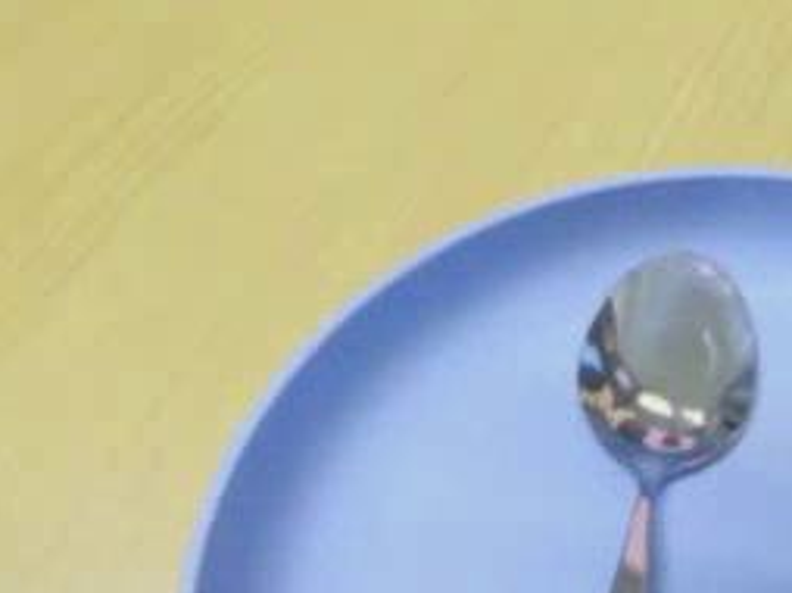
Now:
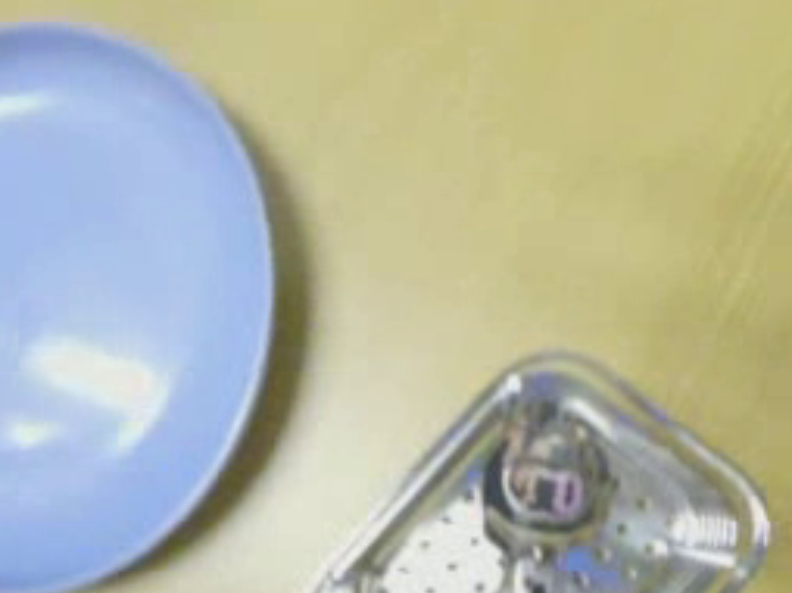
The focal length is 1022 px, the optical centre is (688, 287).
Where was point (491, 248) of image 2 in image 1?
out of view
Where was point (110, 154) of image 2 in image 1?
out of view
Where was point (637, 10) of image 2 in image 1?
out of view
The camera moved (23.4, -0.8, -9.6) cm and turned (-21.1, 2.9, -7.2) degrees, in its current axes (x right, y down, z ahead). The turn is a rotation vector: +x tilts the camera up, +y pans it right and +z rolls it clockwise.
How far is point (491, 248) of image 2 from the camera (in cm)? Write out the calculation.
Same point in image 1: out of view, so can't triangulate
Depth ≈ 35.3 cm
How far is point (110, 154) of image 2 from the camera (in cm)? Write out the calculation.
Same point in image 1: out of view, so can't triangulate
Depth ≈ 32.0 cm
